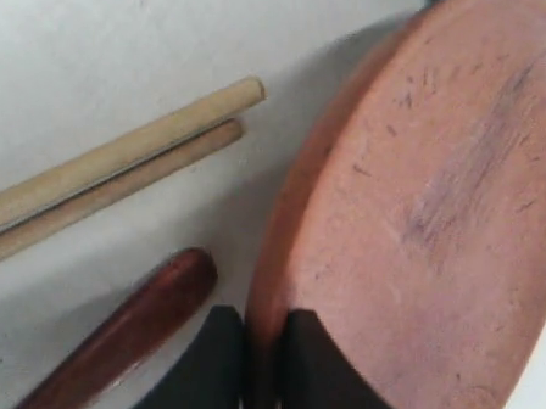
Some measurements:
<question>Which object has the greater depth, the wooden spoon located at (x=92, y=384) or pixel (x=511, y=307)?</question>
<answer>Pixel (x=511, y=307)</answer>
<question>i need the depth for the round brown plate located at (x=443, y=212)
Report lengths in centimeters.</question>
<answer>16.0 cm</answer>
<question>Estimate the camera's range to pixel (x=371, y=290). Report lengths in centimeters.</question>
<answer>14.7 cm</answer>
